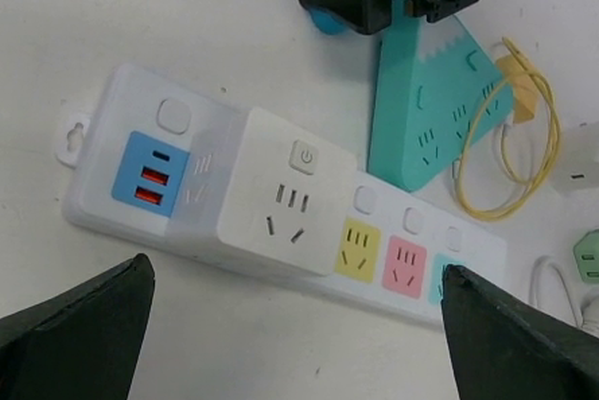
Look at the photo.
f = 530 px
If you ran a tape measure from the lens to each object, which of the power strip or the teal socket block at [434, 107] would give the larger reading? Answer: The teal socket block
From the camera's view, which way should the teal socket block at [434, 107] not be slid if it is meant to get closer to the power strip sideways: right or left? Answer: Right
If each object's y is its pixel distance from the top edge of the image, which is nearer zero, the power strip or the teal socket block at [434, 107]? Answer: The teal socket block
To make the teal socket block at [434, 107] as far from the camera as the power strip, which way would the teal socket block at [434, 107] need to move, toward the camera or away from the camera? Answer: Toward the camera
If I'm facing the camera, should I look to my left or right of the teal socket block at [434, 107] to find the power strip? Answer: Right
